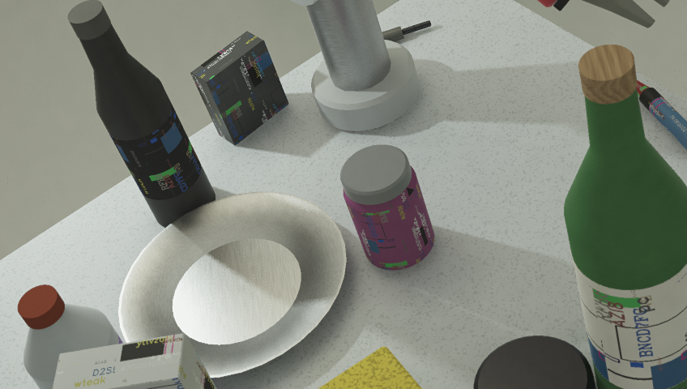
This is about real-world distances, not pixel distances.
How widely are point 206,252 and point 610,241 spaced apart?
0.452m

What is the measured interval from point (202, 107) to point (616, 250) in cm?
169.8

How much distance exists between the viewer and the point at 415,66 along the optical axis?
46.02 inches

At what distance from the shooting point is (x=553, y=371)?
0.841m

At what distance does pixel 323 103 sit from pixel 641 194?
0.475m

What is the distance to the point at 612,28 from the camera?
7.144 ft

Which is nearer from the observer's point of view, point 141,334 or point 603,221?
point 603,221

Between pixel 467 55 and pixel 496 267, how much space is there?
0.275 m

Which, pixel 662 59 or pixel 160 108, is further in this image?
pixel 662 59

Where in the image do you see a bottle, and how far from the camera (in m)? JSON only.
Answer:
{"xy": [141, 120], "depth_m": 1.005}

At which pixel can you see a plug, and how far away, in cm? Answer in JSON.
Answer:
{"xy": [399, 32], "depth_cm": 119.5}

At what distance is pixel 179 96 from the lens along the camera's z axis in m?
2.379

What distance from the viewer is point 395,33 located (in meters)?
1.195

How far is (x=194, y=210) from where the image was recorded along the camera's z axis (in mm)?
1081

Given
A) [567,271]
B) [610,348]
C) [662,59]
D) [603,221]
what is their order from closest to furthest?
[603,221]
[610,348]
[567,271]
[662,59]

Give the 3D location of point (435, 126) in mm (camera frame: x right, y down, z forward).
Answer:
(85, -62, 1101)

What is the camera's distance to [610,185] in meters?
0.690

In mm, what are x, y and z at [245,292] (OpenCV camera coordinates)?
(-84, 84, 1014)

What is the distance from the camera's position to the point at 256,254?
1.042m
